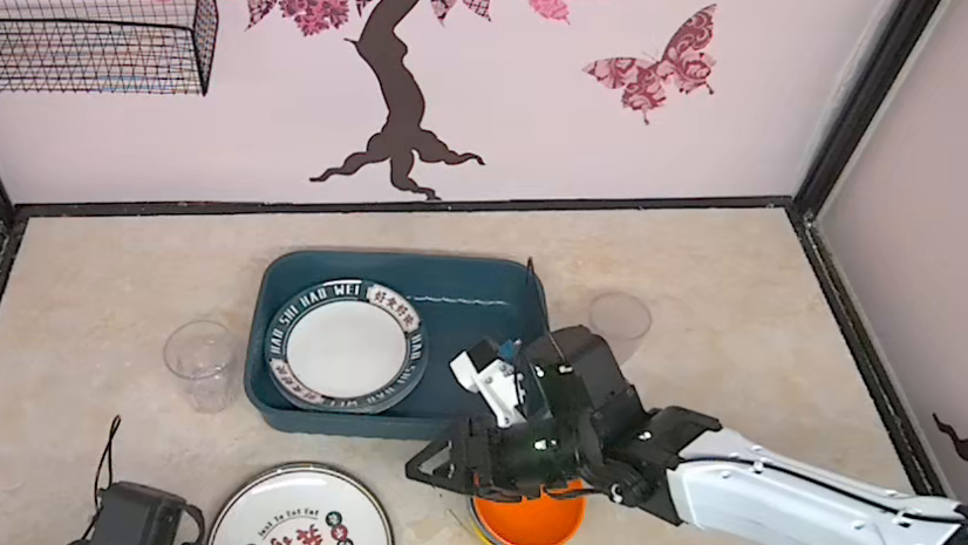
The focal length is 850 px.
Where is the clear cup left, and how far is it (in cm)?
(202, 351), 104.7 cm
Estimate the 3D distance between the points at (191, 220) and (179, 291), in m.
0.135
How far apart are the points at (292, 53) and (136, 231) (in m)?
0.357
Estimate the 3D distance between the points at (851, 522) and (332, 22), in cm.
80.1
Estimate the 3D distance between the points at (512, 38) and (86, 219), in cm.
66.3
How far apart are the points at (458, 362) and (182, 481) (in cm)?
37.7
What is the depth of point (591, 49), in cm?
109.7
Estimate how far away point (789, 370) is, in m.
1.056
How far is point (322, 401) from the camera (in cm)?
99.6
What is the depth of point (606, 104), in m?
1.163
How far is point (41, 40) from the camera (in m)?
1.071
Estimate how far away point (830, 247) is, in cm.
124.2
